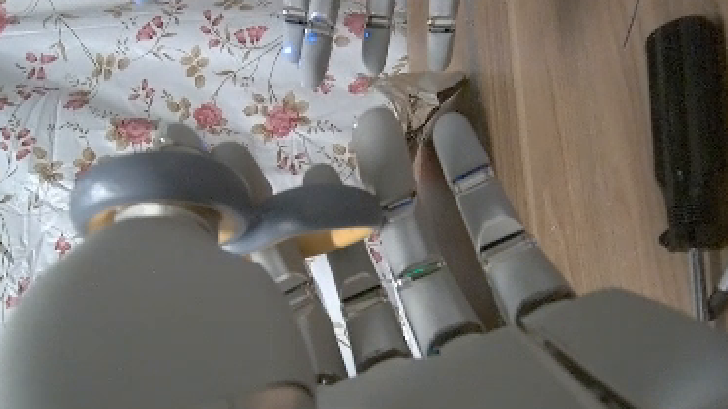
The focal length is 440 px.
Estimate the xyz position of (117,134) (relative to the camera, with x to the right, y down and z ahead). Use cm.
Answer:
(-41.5, -10.6, 70.3)

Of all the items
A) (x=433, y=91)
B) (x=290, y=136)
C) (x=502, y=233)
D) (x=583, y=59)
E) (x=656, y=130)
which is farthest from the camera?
(x=290, y=136)

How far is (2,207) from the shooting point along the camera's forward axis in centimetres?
65.0

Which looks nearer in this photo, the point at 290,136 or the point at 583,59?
the point at 583,59

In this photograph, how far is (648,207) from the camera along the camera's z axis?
23.2cm

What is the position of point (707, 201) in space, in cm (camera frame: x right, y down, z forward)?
(13.2, 0.1, 18.7)

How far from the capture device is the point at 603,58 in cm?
27.4

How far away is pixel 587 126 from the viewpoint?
284 mm

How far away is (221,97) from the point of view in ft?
2.518

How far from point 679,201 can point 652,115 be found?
37 mm

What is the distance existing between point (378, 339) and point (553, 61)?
26.7 centimetres

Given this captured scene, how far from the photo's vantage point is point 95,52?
0.767 meters

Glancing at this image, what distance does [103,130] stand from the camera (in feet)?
2.303

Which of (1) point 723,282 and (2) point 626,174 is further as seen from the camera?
(2) point 626,174

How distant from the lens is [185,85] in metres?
0.767

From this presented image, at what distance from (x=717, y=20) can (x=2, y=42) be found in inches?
39.04

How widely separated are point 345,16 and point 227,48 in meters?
0.215

